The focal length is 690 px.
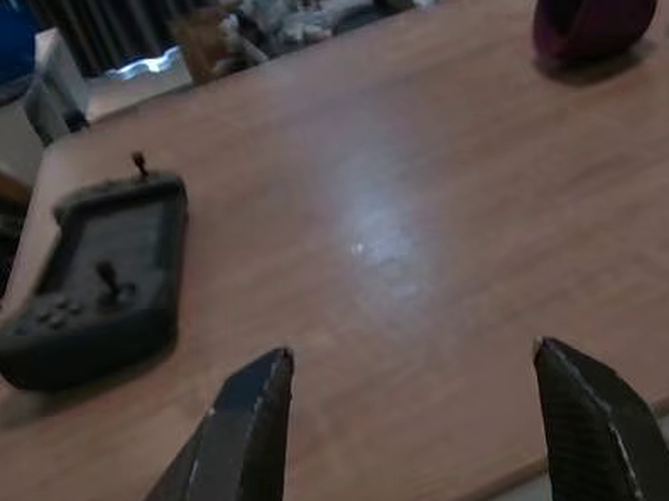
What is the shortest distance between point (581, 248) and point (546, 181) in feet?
0.220

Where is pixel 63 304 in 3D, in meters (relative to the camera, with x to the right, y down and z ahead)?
(-0.123, 0.025, 0.313)

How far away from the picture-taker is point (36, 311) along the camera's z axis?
0.311 meters

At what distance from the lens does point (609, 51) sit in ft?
1.477

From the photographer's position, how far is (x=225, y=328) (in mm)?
311

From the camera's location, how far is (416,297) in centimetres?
28.6

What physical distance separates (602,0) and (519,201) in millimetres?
185

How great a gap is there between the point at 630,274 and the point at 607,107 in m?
0.167

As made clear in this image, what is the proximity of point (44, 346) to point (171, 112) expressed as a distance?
0.403 m

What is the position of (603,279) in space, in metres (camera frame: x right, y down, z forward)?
(0.103, 0.011, 0.260)

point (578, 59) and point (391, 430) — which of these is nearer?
point (391, 430)

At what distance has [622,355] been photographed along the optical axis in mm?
222

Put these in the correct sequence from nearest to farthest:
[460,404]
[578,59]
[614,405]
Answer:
1. [614,405]
2. [460,404]
3. [578,59]

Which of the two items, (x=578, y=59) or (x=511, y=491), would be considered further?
(x=578, y=59)

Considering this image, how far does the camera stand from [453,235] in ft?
1.053

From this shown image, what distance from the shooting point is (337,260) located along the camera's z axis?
0.332 metres

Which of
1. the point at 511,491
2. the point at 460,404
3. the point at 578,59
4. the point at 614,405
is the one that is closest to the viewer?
the point at 614,405

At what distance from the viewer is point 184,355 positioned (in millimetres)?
302

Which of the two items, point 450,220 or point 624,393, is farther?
point 450,220

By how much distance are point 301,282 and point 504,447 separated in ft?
0.479

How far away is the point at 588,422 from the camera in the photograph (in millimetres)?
81

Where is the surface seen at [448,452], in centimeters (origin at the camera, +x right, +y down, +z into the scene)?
(3.5, 6.3, 20.7)
